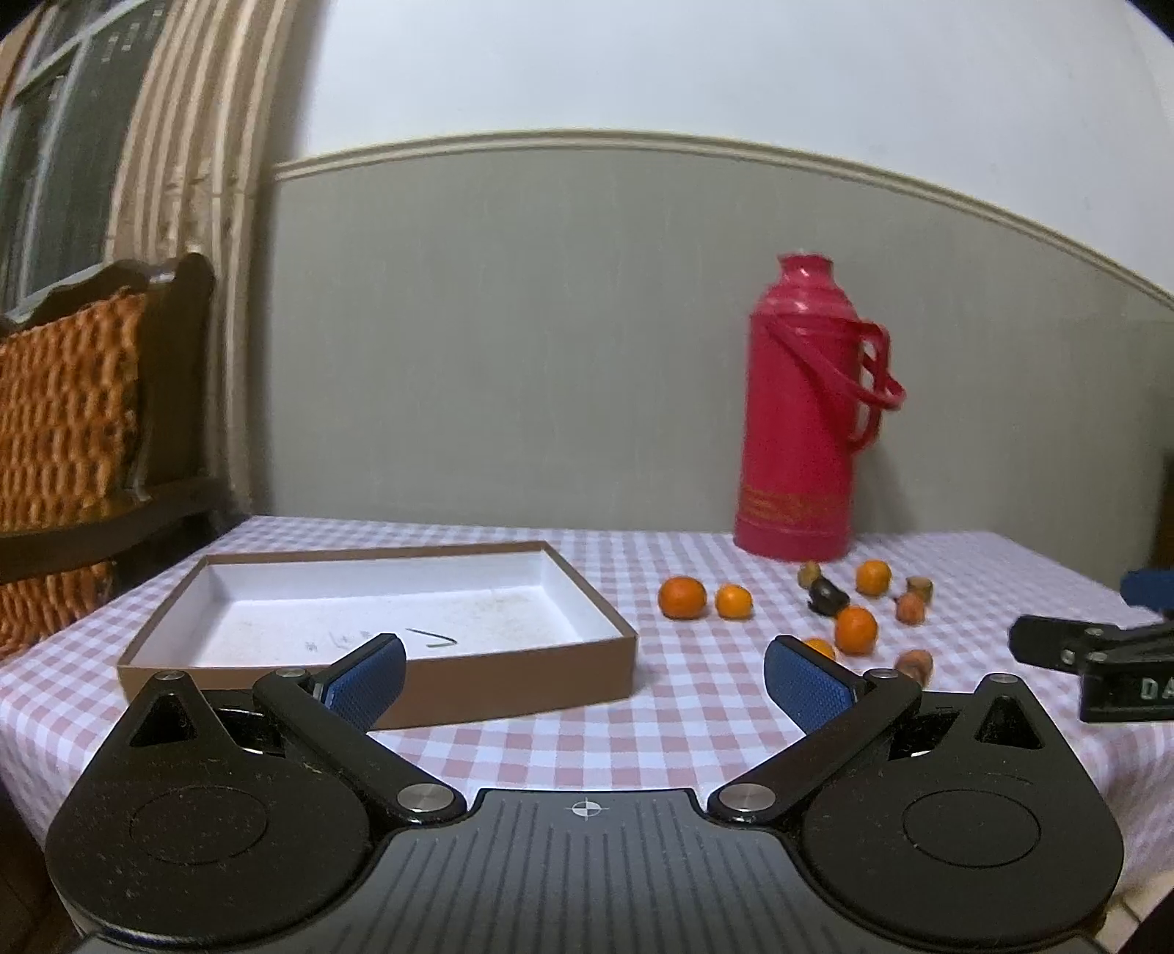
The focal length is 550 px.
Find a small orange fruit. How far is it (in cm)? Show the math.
Pixel: (682, 597)
Edges: (658, 598), (706, 598)
Apparent size = 706 - 658 = 48 px
True size ~ 4.2 cm
Distance = focal length * true size / apparent size = 550 * 4.2 / 48 = 48.1 cm
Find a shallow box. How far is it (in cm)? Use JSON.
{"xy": [503, 630], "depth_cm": 42.7}
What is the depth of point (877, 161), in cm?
65.4
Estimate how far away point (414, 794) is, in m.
0.062
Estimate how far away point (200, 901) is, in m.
0.034
